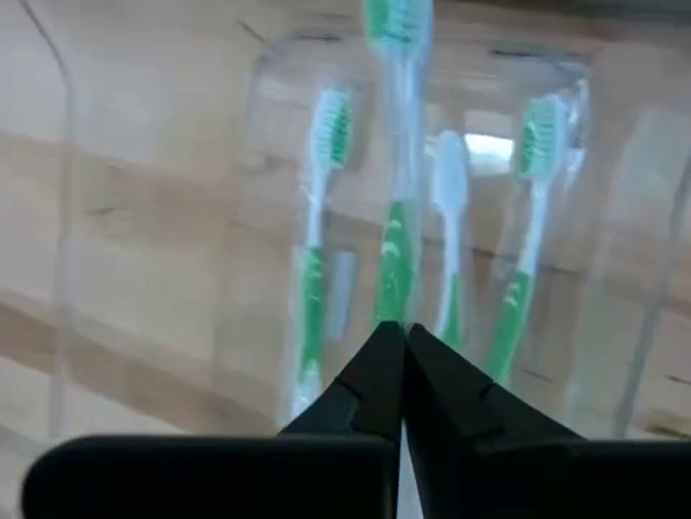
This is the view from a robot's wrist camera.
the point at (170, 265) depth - 241 mm
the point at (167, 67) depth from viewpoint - 229 mm
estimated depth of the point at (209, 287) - 236 mm
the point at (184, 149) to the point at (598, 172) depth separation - 55 mm
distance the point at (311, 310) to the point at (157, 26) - 157 mm
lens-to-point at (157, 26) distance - 229 mm
